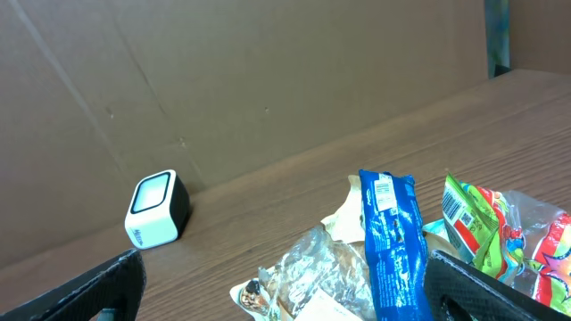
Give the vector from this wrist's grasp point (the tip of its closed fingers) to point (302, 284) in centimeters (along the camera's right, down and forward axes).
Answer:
(1.9, 8.2, 17.3)

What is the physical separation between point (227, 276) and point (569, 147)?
1.530 ft

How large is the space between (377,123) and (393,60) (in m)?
0.13

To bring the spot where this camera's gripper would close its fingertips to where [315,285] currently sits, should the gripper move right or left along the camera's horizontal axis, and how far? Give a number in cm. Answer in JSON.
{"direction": "right", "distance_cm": 3.0}

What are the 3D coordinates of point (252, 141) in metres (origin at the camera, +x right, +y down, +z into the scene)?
(-0.065, -0.039, 0.631)

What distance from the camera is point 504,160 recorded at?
0.38 meters

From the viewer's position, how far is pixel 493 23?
1.925ft

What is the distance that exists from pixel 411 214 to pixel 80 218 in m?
0.72

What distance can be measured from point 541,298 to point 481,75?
1.887 feet

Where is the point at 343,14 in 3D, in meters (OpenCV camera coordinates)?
(0.118, -0.279, 0.555)

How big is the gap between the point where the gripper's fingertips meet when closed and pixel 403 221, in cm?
18.9

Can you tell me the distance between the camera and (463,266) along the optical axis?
78mm

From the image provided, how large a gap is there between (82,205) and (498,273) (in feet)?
2.49

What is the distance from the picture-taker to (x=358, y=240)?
303 millimetres

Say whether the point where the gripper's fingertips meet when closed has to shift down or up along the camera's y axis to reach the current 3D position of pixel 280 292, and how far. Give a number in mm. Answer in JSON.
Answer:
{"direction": "down", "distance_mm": 90}

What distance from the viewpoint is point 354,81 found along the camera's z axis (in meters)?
0.60

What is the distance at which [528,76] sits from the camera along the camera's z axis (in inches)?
22.43

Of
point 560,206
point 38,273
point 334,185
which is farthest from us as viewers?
point 38,273

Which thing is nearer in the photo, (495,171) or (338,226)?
(338,226)

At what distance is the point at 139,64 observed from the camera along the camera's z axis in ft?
1.83

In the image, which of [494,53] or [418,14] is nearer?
[418,14]

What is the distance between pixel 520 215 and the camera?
0.707 feet

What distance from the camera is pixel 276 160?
25.66 inches

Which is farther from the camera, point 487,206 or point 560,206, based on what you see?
point 560,206

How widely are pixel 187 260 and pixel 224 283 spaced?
3.96 inches

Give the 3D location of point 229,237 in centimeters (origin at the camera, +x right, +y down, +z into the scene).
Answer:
(-8.4, 12.5, 45.9)

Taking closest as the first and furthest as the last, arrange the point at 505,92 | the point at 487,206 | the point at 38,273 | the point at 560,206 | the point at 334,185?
the point at 487,206 → the point at 560,206 → the point at 334,185 → the point at 505,92 → the point at 38,273
